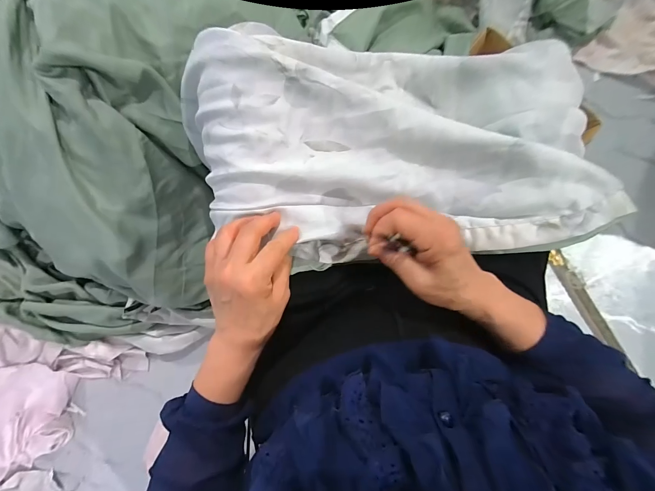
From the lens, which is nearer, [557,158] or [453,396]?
[453,396]

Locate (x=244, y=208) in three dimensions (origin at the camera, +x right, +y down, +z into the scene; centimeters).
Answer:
(-9.4, -4.1, 33.5)

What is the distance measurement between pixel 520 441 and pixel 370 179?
26.2cm

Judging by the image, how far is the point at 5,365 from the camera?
76.9cm

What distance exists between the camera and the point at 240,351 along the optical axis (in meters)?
0.287

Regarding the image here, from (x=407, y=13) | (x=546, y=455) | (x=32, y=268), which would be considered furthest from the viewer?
(x=32, y=268)

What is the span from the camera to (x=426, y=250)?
0.869 ft

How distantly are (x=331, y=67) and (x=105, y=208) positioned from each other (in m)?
0.458

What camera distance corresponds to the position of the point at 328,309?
0.360m

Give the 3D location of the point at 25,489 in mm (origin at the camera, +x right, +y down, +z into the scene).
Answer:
(-944, 763, 922)

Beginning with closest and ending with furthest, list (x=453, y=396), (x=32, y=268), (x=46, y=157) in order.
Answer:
1. (x=453, y=396)
2. (x=46, y=157)
3. (x=32, y=268)

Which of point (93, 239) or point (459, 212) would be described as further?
point (93, 239)

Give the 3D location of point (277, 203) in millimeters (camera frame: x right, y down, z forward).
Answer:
(-57, -48, 340)

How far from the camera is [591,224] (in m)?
0.333

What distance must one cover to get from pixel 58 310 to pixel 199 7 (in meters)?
0.833

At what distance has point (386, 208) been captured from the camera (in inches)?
11.33

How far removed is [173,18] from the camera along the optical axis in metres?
0.500

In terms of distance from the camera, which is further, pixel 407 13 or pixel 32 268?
pixel 32 268

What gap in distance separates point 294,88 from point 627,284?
3.326 feet

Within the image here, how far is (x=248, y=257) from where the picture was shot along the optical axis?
29.0 centimetres

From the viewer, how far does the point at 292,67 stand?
0.310m

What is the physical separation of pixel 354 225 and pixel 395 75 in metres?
0.228

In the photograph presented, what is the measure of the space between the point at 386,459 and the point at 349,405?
4.1 centimetres
